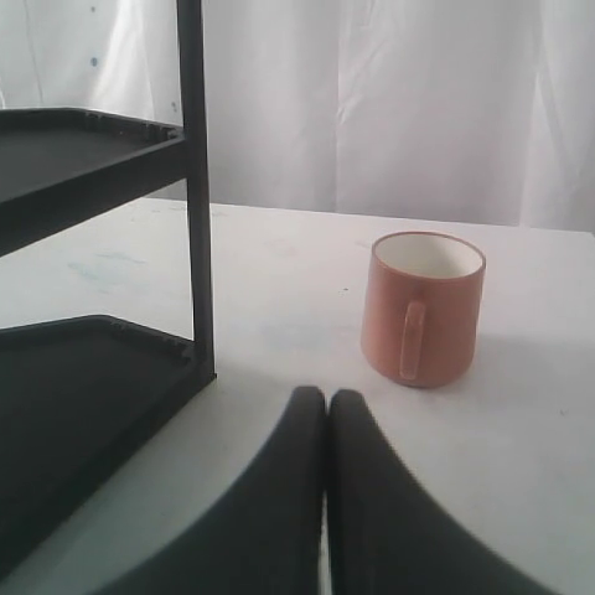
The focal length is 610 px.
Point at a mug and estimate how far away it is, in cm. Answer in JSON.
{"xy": [398, 341], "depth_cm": 42.3}
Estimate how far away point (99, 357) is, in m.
0.438
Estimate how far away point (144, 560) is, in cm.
30.7
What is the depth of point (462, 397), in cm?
43.7
